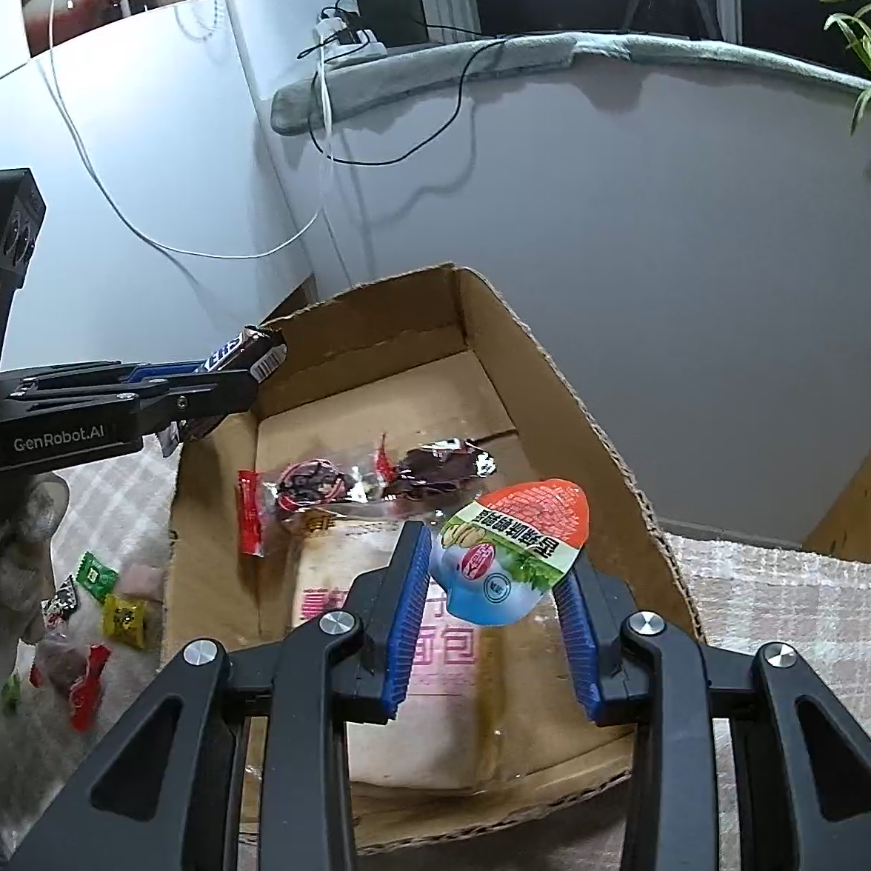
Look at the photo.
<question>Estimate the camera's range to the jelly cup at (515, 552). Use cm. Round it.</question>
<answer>around 10cm</answer>
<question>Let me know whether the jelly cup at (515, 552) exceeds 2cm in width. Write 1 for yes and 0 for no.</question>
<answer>1</answer>
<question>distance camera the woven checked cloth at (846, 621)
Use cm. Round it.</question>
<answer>around 14cm</answer>
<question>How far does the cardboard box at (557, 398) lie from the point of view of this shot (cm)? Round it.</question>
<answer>around 18cm</answer>
